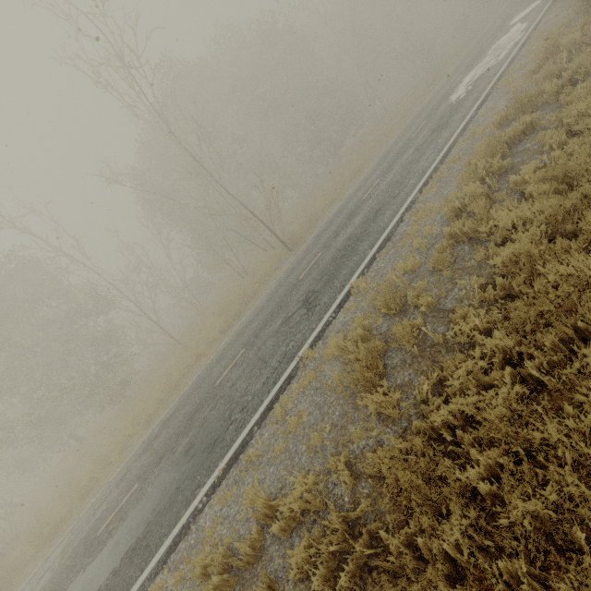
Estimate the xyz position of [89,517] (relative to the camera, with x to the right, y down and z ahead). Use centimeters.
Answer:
(-696, 749, 997)

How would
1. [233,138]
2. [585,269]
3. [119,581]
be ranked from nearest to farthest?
1. [585,269]
2. [119,581]
3. [233,138]

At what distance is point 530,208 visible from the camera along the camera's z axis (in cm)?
462

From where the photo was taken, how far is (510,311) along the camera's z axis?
4.07 m

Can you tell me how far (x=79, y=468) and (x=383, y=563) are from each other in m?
21.4

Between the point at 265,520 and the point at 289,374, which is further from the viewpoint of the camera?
the point at 289,374

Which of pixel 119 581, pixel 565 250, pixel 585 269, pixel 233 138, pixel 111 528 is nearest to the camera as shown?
pixel 585 269

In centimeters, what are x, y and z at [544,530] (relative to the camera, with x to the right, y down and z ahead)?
(216, 204, 257)

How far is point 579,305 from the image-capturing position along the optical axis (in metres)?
3.37

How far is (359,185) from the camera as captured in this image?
16.4 m

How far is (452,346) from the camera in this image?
4551 mm

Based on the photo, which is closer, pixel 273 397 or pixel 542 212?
pixel 542 212

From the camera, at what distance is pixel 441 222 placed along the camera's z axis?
7348mm

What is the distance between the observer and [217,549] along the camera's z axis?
499 centimetres

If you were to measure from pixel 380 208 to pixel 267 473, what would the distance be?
30.0 feet

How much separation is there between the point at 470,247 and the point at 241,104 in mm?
31083

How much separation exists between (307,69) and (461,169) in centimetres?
3028

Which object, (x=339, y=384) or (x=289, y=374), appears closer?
(x=339, y=384)

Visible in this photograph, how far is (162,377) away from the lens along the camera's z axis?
60.8 feet

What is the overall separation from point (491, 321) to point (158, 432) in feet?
37.7

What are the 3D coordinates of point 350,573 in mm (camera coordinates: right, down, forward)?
(592, 3001, 3186)
